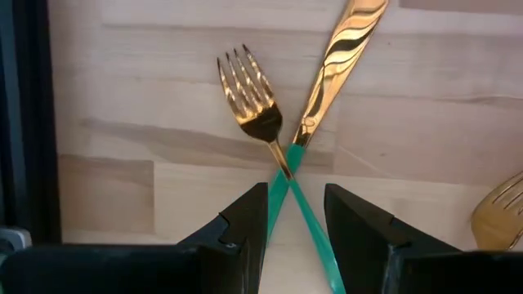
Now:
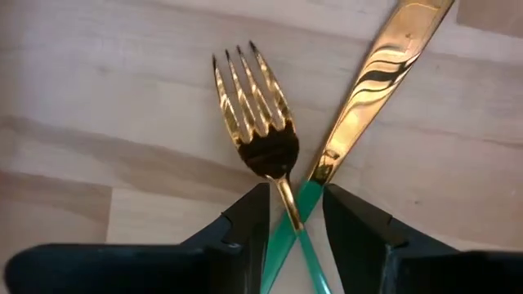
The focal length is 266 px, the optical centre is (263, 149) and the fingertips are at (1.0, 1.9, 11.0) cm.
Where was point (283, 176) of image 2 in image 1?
[274, 140]
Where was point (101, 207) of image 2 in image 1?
[148, 176]
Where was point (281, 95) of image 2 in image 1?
[267, 84]
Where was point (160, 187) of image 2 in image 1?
[187, 159]
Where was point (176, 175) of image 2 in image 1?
[197, 149]
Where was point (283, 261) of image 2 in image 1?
[281, 203]
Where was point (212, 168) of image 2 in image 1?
[223, 142]
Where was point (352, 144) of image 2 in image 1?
[324, 113]
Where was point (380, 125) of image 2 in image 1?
[346, 95]
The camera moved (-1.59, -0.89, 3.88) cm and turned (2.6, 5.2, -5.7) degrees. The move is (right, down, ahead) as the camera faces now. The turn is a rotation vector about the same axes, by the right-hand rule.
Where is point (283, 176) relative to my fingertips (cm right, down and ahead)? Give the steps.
Match in image 1: (274, 140)
Lens distortion: small
With the camera's turn undone = (274, 140) rotated by (-2.6, -5.2, 5.7) degrees = (250, 152)
Disparity in x = 250 - 283 = -33 px
Pixels from centre = 250 - 263 = -13 px
Depth = (focal length * move right - pixels from centre * move ahead) / disparity = (266 * (-1.59) - (-13) * 3.88) / (-33) = (-422.94 - (-50.44)) / (-33) = -372.5 / (-33) = 11.3 cm
Right of the camera = (x - centre x) * depth / focal length = (283 - 263) * 11.3 / 266 = 0.8 cm
Down from the camera = (y - centre y) * depth / focal length = (176 - 149) * 11.3 / 266 = 1.1 cm
From the fingertips = (right, down, depth) - fingertips = (0.8, 1.1, 11.3) - (1.0, 1.9, 11.0) = (-0.2, -0.8, 0.3) cm
If I closed now, would that point be between the fingertips? maybe
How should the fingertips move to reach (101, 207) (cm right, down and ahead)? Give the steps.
Match in image 1: (148, 176)
Lens distortion: small
With the camera's turn undone = (148, 176) rotated by (-2.6, -5.2, 5.7) degrees = (115, 176)
Disparity in y = 176 - 207 = -31 px
Pixels from centre = 176 - 149 = 27 px
Depth = (focal length * move down - pixels from centre * move ahead) / disparity = (266 * (-0.89) - 27 * 3.88) / (-31) = (-236.74 - 104.76) / (-31) = -341.5 / (-31) = 11.0 cm
Right of the camera = (x - centre x) * depth / focal length = (101 - 263) * 11.0 / 266 = -6.7 cm
Down from the camera = (y - centre y) * depth / focal length = (207 - 149) * 11.0 / 266 = 2.4 cm
From the fingertips = (right, down, depth) - fingertips = (-6.7, 2.4, 11.0) - (1.0, 1.9, 11.0) = (-7.7, 0.5, 0.0) cm
If I closed now, would that point be between the fingertips? no
